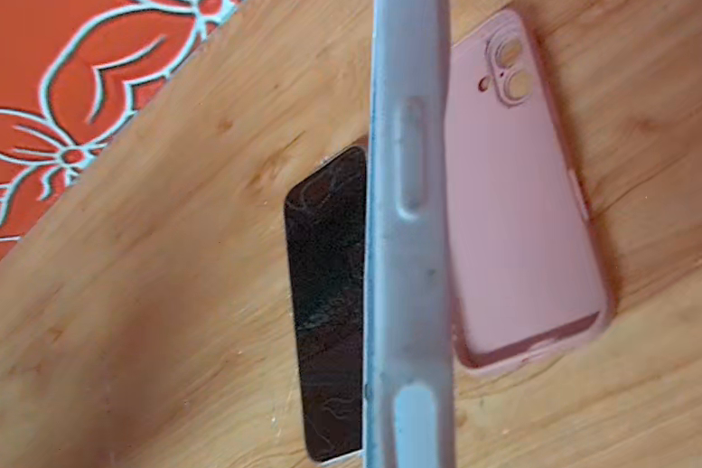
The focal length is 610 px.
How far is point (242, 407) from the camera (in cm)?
35.4
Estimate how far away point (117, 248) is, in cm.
50.1
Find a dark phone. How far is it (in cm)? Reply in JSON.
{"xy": [329, 200], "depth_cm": 33.6}
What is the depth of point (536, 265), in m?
0.253
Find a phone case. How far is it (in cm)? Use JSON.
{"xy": [528, 275], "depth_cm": 25.4}
